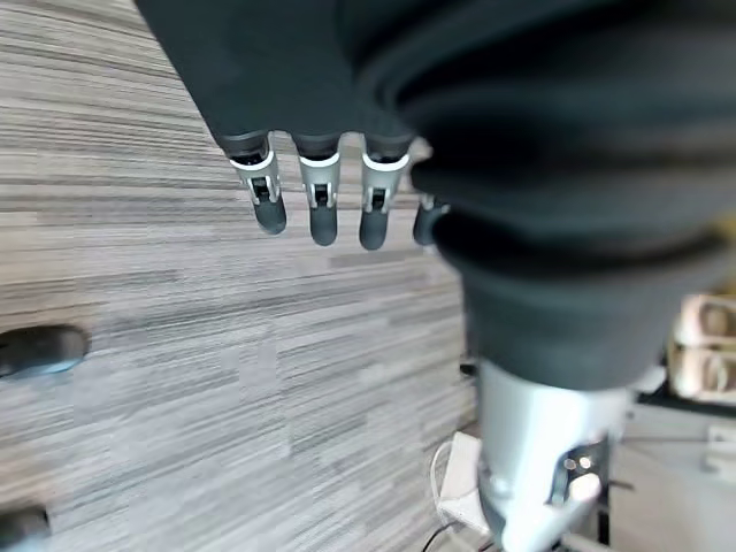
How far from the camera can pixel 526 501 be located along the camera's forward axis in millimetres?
115

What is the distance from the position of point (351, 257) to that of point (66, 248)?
0.481 meters

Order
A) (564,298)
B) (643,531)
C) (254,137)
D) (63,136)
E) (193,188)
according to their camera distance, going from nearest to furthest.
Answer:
(564,298)
(254,137)
(63,136)
(193,188)
(643,531)

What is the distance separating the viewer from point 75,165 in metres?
0.493

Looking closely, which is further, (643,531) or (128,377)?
(643,531)

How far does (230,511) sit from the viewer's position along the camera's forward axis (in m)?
0.637

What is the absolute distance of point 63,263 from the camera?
48.9 centimetres

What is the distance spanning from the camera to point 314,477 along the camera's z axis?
74.5 centimetres

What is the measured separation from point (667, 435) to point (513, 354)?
69.61 inches

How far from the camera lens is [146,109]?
1.784 feet

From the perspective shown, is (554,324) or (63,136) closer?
(554,324)

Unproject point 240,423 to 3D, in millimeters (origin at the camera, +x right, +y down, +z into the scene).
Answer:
(-243, 227, 645)

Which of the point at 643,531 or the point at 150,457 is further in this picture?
the point at 643,531

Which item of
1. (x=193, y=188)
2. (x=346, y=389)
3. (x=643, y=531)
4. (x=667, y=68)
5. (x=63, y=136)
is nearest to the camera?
(x=667, y=68)

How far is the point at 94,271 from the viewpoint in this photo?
0.511 metres

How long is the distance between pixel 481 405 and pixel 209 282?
59.7 centimetres

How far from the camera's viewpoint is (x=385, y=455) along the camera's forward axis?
86.7cm

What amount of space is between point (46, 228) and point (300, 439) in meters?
0.536

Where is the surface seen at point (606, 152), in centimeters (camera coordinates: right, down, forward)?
(3.0, -1.9, 4.7)

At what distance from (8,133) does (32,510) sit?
19.44 inches

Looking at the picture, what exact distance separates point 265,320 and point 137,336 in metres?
0.199

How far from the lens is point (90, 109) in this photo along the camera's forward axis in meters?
0.502

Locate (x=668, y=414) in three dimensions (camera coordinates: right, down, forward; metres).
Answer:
(1.109, 0.443, 1.360)
